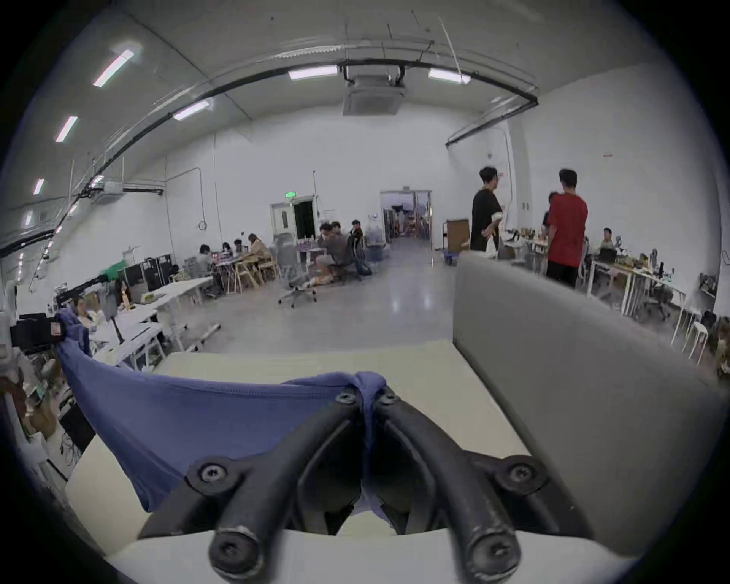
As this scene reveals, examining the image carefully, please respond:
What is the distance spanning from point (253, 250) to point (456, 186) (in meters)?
6.569

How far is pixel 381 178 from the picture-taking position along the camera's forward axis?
6092 millimetres

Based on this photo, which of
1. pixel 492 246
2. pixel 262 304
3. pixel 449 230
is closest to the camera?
pixel 492 246

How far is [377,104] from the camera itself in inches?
108.54

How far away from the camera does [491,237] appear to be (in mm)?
1867

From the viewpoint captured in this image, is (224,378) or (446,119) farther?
(446,119)

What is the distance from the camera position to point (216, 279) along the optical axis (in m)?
4.299

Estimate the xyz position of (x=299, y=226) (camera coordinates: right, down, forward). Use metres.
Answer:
(-2.024, -2.044, 6.323)

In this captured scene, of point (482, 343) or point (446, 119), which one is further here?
point (446, 119)

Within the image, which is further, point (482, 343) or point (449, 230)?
point (449, 230)

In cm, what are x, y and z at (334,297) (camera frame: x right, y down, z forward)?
(-49.7, 9.3, 348.5)

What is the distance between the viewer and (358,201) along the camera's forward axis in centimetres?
625.4

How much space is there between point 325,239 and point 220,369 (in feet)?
10.550

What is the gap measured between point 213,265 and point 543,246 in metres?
6.824

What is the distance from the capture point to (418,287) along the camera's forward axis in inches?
145.33

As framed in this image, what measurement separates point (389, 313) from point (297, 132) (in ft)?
20.802

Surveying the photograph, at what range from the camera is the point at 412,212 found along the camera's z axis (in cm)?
671.5

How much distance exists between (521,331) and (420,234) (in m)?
6.858

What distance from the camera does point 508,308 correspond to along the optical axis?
2.053ft

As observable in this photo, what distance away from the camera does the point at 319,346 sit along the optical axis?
2.132 m

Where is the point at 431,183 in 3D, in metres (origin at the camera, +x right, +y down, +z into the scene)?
(2.168, -3.518, 6.242)

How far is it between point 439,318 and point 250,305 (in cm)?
307.5

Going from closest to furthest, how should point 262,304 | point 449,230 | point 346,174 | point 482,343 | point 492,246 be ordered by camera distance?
point 482,343 < point 492,246 < point 262,304 < point 449,230 < point 346,174
